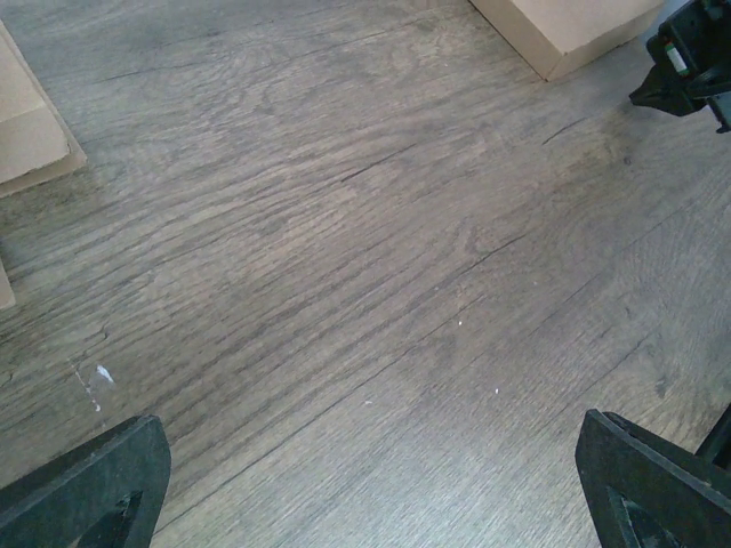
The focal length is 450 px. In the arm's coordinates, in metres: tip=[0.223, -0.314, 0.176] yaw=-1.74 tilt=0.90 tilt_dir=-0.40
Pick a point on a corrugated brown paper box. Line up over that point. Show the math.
Corrugated brown paper box: pixel (39, 148)
Spot straight below the gripper: (289, 468)
Error right in the picture ≈ -0.152 m
Error up in the picture ≈ 0.164 m
Picture right, in the arm's axes = (cos(yaw), sin(yaw)) = (cos(-1.74), sin(-1.74)) = (-0.168, -0.986)
Picture up, in the arm's axes = (-sin(yaw), cos(yaw)) = (0.986, -0.168)
Move = error right * picture right + error up * picture up = -0.152 * (-0.168, -0.986) + 0.164 * (0.986, -0.168) = (0.187, 0.122) m
New position = tip + move = (0.223, -0.314) + (0.187, 0.122) = (0.410, -0.192) m
Distance to move = sqrt(0.187^2 + 0.122^2) = 0.223 m
Lined up before the move (within 0.02 m)? 0.223 >= 0.02, so no
